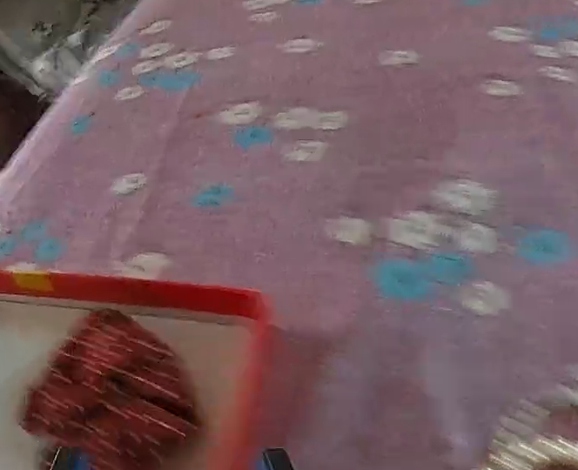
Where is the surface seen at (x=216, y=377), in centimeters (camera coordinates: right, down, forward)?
(-3.2, 6.4, 23.3)

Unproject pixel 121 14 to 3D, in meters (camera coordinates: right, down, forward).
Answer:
(-0.427, -0.627, 1.345)

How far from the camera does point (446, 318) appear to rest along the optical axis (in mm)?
237

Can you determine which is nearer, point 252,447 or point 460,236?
point 252,447

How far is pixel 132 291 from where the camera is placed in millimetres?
252

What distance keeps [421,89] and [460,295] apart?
0.157 metres

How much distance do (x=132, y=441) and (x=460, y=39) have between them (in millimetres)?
348

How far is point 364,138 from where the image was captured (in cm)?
32.0

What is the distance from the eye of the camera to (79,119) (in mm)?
400

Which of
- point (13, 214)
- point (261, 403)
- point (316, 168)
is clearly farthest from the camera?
point (13, 214)

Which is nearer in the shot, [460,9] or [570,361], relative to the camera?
[570,361]

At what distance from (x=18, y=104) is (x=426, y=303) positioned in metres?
1.748

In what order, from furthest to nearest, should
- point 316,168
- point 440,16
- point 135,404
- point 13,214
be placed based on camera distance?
point 440,16 → point 13,214 → point 316,168 → point 135,404

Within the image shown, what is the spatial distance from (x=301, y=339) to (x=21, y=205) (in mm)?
233

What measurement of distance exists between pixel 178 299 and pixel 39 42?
4.651 feet

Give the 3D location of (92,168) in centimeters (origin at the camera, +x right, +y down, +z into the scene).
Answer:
(-13.6, -5.0, 36.0)

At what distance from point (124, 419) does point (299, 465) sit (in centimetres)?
7.5

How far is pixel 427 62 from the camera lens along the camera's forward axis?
1.173 feet

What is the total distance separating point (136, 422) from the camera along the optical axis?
0.634ft

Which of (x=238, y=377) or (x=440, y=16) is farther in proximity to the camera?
(x=440, y=16)

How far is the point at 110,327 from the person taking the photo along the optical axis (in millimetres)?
223

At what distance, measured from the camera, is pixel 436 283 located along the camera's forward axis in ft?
0.818

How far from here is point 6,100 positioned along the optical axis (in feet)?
5.337
